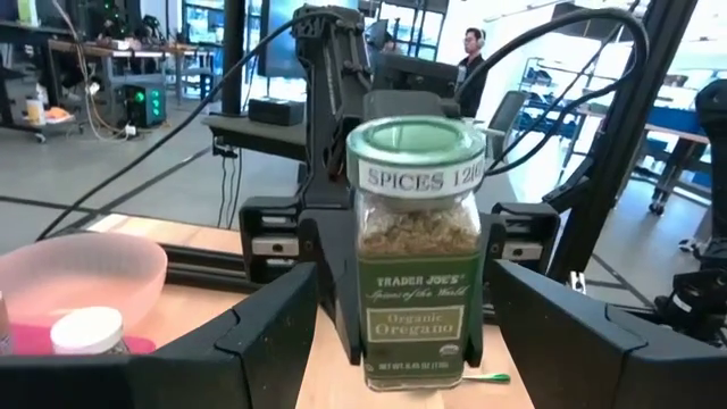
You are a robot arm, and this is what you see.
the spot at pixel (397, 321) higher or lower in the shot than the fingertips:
lower
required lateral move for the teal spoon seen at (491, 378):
right
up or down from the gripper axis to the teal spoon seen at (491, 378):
down
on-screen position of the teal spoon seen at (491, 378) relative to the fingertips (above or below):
below
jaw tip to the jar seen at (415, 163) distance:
3.2 centimeters
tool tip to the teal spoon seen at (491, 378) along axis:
24.9 centimeters
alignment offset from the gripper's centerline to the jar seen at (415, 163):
0.4 centimeters to the right and 3.2 centimeters up
